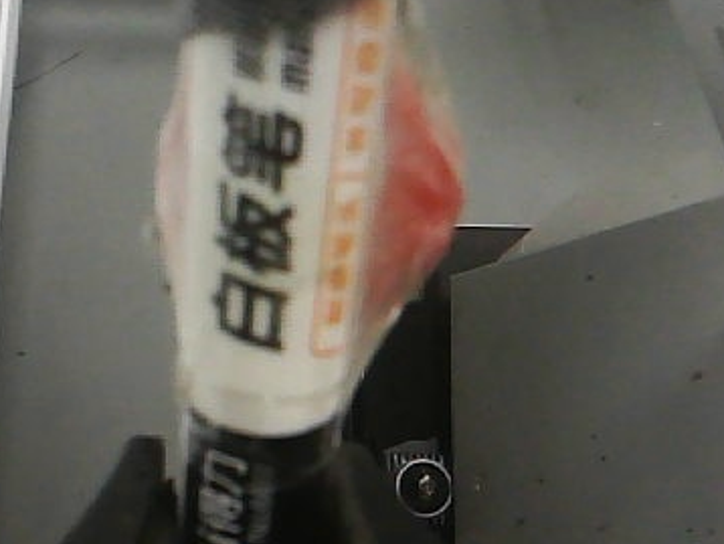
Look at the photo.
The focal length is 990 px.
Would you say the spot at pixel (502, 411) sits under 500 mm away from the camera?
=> no
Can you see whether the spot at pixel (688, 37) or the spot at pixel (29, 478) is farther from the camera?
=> the spot at pixel (29, 478)
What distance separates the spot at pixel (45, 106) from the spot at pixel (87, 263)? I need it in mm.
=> roughly 203 mm
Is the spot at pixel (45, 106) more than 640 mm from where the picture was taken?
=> yes
